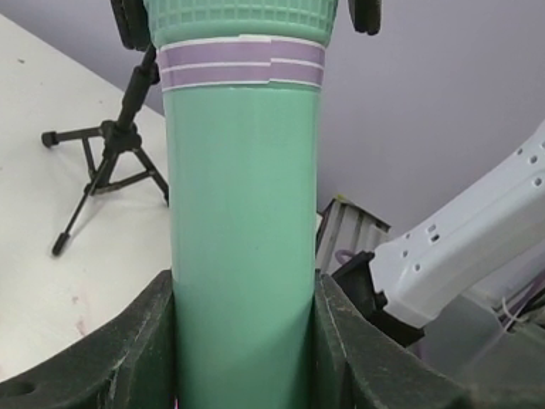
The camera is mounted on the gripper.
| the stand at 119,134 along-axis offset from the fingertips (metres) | 0.323 |
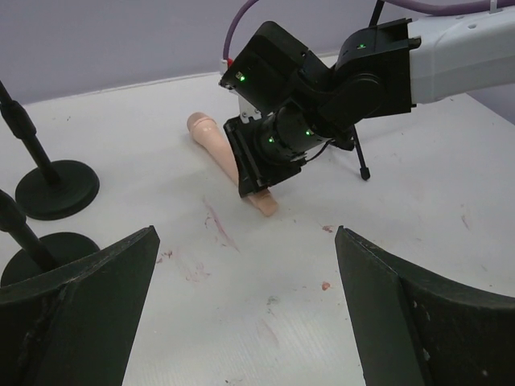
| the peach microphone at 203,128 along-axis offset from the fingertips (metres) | 0.359 |
